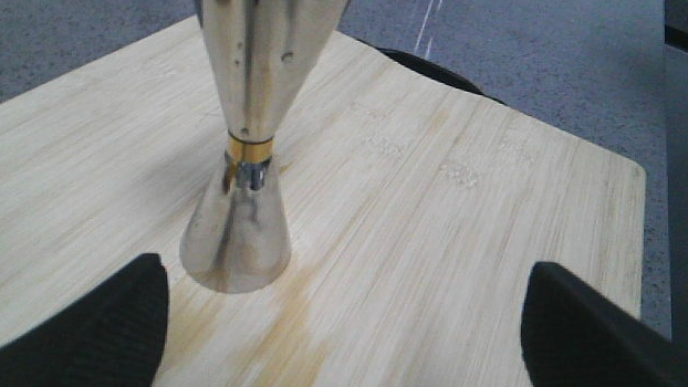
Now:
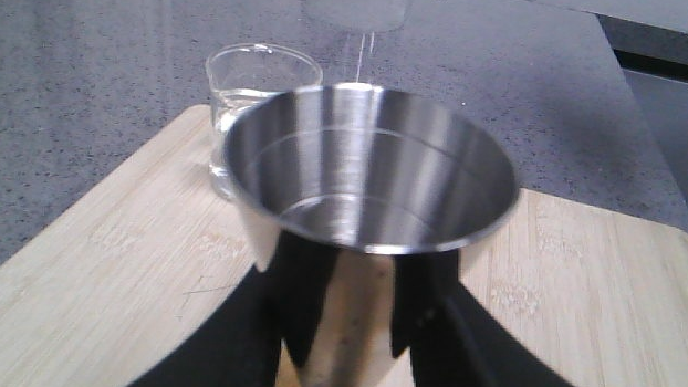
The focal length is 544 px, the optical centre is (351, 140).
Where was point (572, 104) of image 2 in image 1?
[595, 59]
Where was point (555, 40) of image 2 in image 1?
[607, 4]
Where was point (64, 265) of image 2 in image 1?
[122, 77]
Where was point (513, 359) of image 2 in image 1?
on the gripper
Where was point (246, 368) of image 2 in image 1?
on the gripper
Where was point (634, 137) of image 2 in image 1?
[644, 96]
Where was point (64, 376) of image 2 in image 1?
[110, 139]
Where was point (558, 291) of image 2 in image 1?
[499, 178]
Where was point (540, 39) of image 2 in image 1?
[591, 0]
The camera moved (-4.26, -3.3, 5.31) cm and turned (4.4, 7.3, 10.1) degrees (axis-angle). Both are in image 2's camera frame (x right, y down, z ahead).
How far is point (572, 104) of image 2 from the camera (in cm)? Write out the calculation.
Match in image 1: (595, 59)
Lens distortion: small
Without the rotation = (595, 59) rotated by (-4.4, -7.3, -10.1) degrees = (501, 71)
Shift in x = 501 - 572 = -71 px
Pixels from centre = 501 - 351 = 150 px
Depth = (focal length * move right - pixels from centre * move ahead) / shift = (544 * (-4.26) - 150 * 5.31) / (-71) = (-2317.44 - 796.5) / (-71) = -3113.94 / (-71) = 43.9 cm
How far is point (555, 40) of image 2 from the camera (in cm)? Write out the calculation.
Match in image 1: (607, 4)
Lens distortion: small
Without the rotation = (607, 4) rotated by (-4.4, -7.3, -10.1) degrees = (501, 19)
Shift in x = 501 - 555 = -54 px
Pixels from centre = 501 - 351 = 150 px
Depth = (focal length * move right - pixels from centre * move ahead) / shift = (544 * (-4.26) - 150 * 5.31) / (-54) = (-2317.44 - 796.5) / (-54) = -3113.94 / (-54) = 57.7 cm
